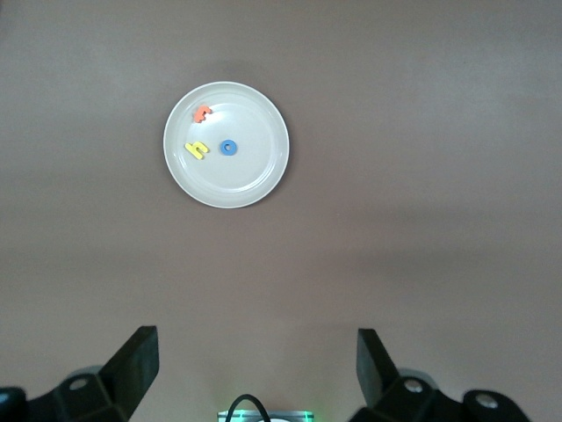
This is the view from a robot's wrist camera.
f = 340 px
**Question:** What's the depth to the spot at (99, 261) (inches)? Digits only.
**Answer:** 23.8

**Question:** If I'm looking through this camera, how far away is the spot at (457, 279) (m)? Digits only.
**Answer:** 0.628

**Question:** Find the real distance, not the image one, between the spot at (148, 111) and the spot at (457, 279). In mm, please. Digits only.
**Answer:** 619

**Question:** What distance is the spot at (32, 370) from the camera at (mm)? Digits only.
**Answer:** 657

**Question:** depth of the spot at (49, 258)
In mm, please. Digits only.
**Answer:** 602

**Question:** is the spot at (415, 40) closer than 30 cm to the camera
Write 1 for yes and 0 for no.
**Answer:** 0

